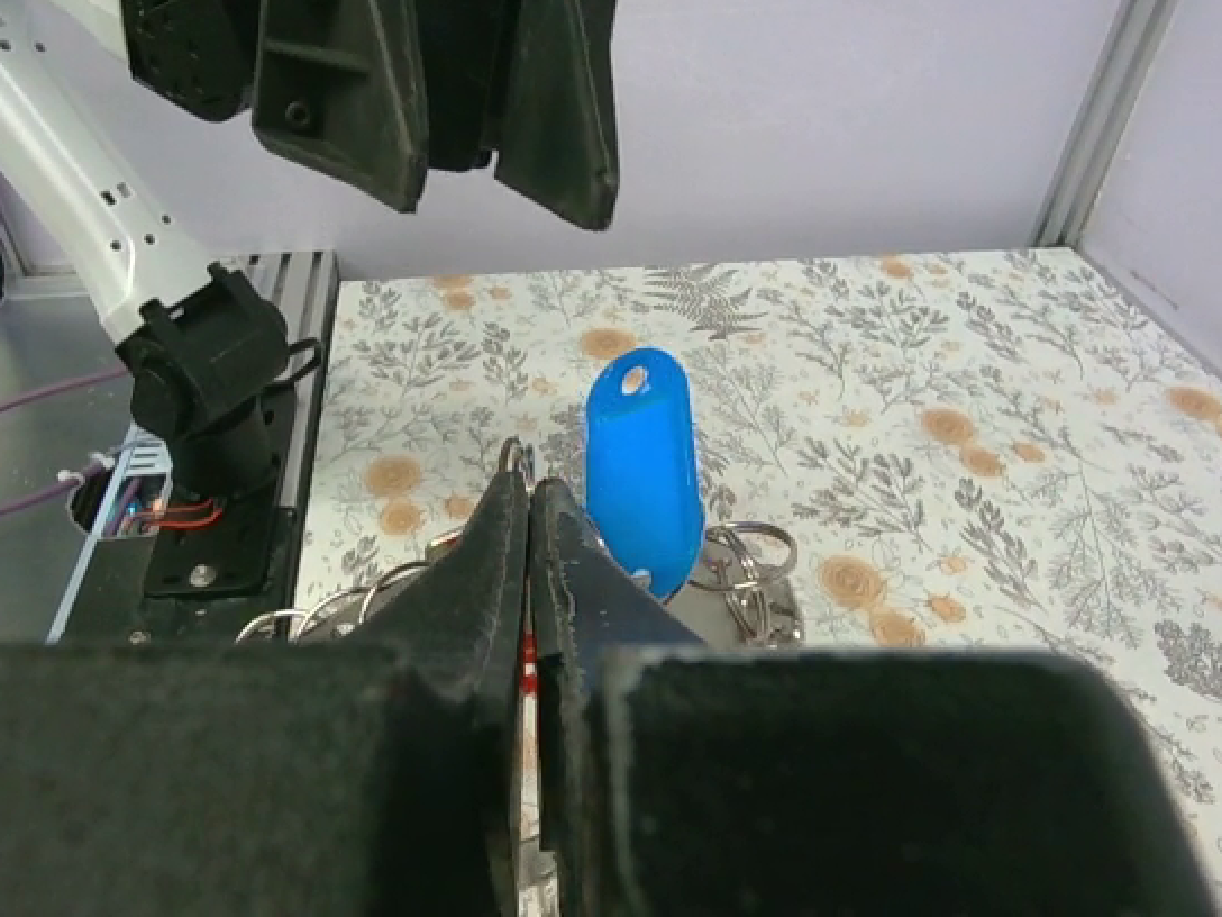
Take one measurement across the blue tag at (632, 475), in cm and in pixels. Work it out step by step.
True size: about 1.8 cm
Endpoints: (588, 481), (695, 468)
Apparent size = sqrt((695 - 588)^2 + (481 - 468)^2) = 108 px
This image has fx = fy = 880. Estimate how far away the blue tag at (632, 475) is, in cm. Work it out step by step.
Distance from the camera = focal length * true size / apparent size = 880 * 1.8 / 108 = 14.7 cm
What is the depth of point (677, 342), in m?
0.728
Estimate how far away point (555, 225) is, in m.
0.844
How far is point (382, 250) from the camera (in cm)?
84.2
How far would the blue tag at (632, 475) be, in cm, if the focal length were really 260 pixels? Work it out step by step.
Distance from the camera = focal length * true size / apparent size = 260 * 1.8 / 108 = 4.3 cm
